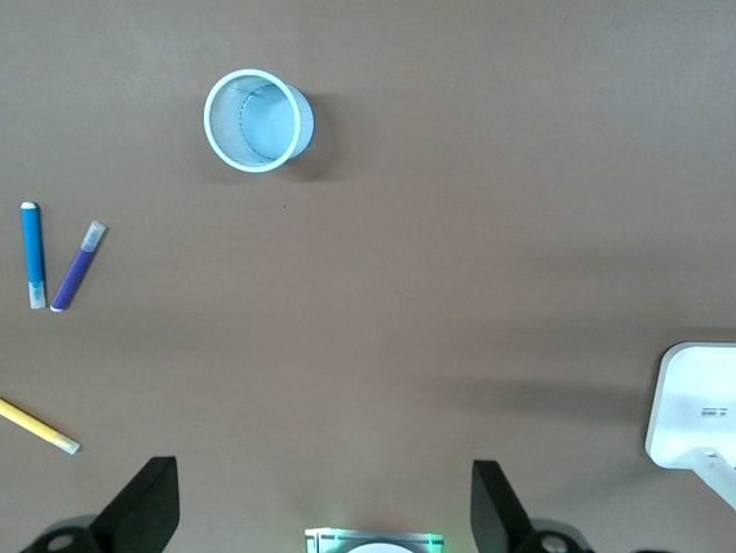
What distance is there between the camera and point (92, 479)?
0.704 m

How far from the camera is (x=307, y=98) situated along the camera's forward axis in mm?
543

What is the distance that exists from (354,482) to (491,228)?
1.274 feet

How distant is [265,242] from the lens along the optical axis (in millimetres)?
591

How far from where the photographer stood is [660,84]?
518 millimetres

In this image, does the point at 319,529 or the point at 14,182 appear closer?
the point at 14,182

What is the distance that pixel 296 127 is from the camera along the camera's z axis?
0.459m

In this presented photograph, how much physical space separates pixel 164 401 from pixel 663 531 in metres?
0.698

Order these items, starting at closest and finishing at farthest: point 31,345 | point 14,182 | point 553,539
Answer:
point 553,539 < point 14,182 < point 31,345

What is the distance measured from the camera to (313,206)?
57.5cm

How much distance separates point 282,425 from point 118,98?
442 mm

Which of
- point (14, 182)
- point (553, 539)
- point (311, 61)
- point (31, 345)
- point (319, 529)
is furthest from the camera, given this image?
point (319, 529)

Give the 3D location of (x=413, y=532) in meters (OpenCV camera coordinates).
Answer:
(0.065, 0.363, 0.695)

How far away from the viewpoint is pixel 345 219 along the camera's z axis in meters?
0.578

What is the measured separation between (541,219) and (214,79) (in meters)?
0.391

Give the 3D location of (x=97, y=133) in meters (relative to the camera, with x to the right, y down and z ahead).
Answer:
(-0.309, -0.163, 0.567)

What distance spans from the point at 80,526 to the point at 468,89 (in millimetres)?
520

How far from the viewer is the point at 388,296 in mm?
601

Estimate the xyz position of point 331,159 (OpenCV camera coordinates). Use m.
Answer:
(-0.041, -0.130, 0.560)

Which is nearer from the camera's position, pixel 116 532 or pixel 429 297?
pixel 116 532

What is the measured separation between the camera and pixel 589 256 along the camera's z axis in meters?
0.572

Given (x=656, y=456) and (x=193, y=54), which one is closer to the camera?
(x=193, y=54)

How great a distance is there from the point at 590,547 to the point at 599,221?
1.501 feet
